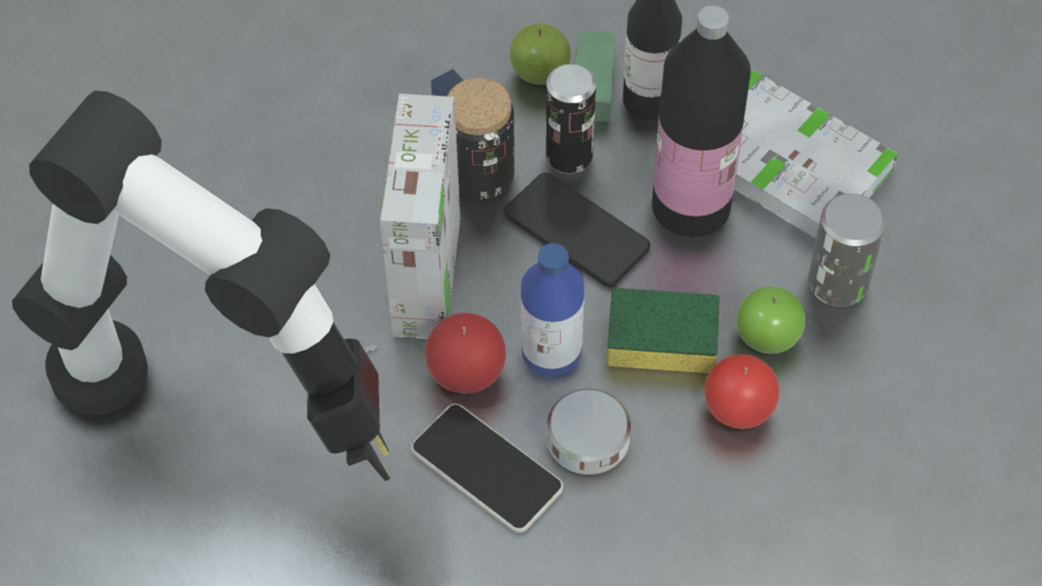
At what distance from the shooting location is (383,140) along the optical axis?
2.21m

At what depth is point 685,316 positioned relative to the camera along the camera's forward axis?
6.648 feet

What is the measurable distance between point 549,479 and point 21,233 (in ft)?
2.15

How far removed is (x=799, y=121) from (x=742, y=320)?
288mm

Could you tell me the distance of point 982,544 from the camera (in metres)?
1.93

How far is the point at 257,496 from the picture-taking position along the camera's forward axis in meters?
1.96

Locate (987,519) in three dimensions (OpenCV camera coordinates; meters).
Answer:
(0.466, 0.226, 1.941)

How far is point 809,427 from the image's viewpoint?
2.00 meters

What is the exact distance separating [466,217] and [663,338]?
0.28 meters

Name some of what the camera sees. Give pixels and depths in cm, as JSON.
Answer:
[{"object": "can", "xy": [588, 431], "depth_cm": 195.8}]

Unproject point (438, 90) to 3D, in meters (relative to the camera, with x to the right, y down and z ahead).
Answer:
(-0.094, -0.230, 2.216)

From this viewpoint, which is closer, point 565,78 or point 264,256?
point 264,256

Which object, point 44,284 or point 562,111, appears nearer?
point 44,284

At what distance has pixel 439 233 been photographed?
1.90 meters

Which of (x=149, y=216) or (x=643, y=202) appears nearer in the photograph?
(x=149, y=216)

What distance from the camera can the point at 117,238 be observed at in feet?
7.00

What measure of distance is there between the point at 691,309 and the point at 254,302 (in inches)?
21.53

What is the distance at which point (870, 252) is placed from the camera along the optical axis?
2000 millimetres
